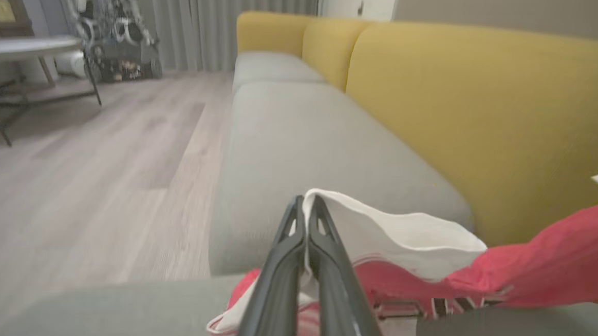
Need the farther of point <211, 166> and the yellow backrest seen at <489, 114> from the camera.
Point <211, 166>.
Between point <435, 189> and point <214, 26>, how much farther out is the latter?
2.51m.
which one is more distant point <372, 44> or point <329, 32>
Point <329, 32>.
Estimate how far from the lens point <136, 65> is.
2.59m.
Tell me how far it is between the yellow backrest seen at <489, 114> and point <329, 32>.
1.36m.
